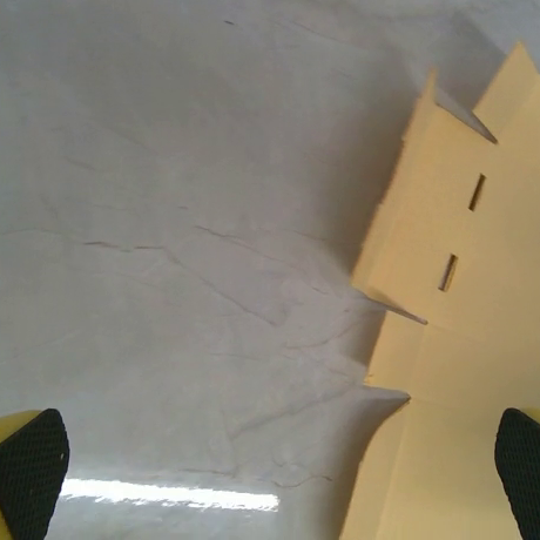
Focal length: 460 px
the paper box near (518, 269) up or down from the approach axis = down
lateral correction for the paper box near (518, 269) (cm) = right 14.3
